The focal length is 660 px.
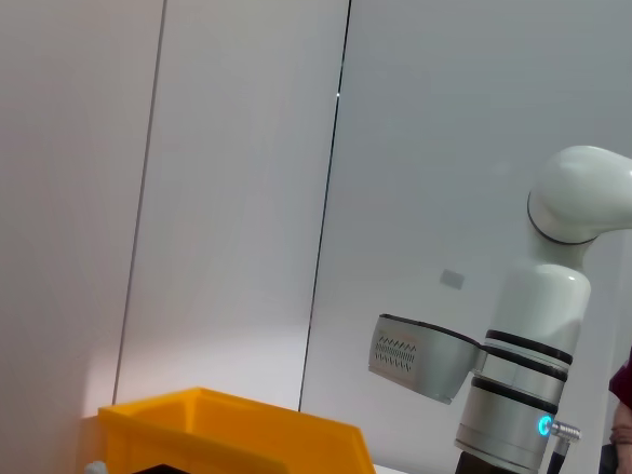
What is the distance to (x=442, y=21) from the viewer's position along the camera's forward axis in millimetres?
925

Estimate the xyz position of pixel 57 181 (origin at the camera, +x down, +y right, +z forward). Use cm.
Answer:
(-4.2, -19.9, 51.0)

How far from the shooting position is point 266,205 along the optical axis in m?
0.81

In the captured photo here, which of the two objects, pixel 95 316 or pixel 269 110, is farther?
pixel 269 110

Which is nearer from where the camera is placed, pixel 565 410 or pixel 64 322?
pixel 64 322

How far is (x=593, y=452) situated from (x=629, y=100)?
0.43 metres

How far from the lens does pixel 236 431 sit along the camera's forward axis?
640 millimetres

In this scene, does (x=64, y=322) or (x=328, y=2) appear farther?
(x=328, y=2)

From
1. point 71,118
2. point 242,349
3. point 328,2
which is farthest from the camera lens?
point 328,2

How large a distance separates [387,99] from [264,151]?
0.25 meters

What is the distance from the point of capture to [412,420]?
0.89m

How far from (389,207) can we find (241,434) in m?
0.41

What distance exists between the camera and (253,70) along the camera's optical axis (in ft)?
2.46

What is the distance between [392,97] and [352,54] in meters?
0.09

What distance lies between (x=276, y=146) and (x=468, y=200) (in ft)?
0.90

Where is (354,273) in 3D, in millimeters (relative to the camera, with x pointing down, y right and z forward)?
(53, 56, 943)

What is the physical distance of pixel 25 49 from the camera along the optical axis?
471 millimetres

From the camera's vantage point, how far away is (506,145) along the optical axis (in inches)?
34.58

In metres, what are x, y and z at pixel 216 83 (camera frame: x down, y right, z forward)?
(-0.160, -0.103, 0.686)

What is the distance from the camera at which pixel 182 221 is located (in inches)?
25.78

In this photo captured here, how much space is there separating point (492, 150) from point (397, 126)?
137 mm

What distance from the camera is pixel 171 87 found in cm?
62.1

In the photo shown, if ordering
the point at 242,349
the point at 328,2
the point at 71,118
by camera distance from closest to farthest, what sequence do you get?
the point at 71,118
the point at 242,349
the point at 328,2
